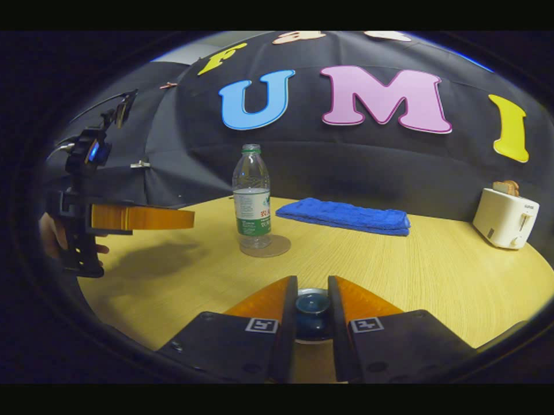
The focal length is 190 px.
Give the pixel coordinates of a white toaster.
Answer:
(504, 218)

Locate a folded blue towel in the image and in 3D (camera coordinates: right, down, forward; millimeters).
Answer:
(345,216), at (175, 24, 465)

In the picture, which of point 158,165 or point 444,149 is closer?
point 444,149

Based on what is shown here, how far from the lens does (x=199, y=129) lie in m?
0.80

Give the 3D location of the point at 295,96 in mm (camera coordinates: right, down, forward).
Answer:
(43, -417, 526)

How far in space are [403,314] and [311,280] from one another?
19.8 cm

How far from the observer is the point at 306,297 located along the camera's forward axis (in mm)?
114

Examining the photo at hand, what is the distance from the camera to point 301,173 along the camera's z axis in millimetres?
663

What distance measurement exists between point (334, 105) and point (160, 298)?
0.66 m

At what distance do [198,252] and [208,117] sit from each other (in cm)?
71.0

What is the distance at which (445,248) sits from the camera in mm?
277

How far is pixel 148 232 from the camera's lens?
475 millimetres

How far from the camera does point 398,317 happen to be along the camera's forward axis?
5.9 cm

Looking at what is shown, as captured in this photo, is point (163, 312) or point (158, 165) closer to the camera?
point (163, 312)

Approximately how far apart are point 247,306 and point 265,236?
26.4 cm

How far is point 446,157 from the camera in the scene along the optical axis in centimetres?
36.4

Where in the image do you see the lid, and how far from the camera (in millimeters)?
(312, 304), 105 millimeters

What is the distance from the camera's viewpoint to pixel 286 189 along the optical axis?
2.397 feet

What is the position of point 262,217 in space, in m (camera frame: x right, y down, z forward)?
(-0.025, 0.020, 0.340)
